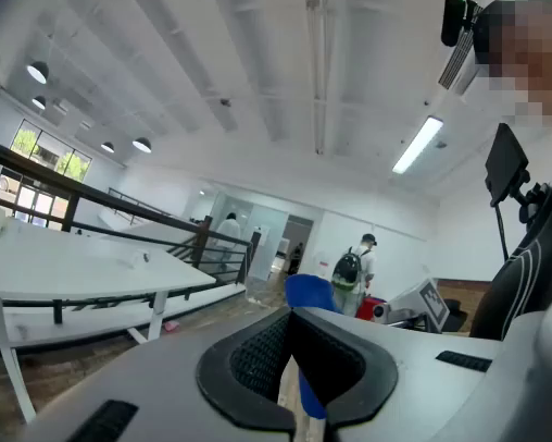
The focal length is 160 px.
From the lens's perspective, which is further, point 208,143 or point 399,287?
point 208,143

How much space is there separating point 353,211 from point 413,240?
1.50 m

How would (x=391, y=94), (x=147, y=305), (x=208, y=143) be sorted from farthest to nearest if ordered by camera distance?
1. (x=208, y=143)
2. (x=391, y=94)
3. (x=147, y=305)

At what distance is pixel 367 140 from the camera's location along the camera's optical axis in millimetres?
2803

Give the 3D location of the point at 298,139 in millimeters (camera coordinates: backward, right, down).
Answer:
(-3788, 521, -1983)

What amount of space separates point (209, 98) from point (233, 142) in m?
1.31

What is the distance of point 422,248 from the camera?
9.098 feet

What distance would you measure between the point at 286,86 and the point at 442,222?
419.1cm

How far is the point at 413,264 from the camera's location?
2.75 metres

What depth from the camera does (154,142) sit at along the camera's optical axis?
4.91m

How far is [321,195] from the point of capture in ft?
11.47

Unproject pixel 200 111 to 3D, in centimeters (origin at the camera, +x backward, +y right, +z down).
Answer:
(-371.5, -198.7, -284.0)

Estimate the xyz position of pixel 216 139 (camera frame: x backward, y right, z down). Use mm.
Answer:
(-4410, -1717, -2331)

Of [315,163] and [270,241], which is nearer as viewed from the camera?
[315,163]

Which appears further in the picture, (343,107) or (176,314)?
(343,107)

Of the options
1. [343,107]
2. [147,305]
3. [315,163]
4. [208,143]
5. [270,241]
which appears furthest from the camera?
[270,241]

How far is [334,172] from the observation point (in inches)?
139.87

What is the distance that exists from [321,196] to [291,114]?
5.996 ft

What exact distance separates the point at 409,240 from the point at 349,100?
9.772 feet

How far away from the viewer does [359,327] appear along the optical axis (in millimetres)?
71

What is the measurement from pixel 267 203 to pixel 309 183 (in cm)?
203.7

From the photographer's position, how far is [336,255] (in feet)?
10.14

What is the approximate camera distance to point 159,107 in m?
3.49
